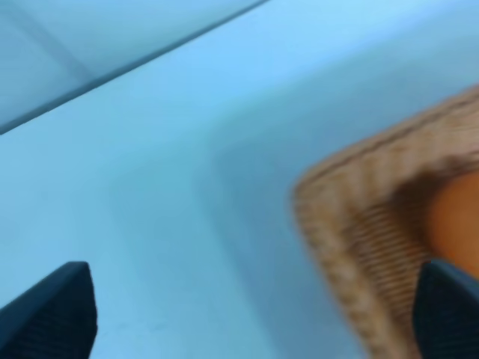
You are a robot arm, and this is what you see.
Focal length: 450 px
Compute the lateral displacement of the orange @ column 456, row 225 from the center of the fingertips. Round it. 15 centimeters to the right.
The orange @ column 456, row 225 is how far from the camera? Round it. Roughly 33 centimeters.
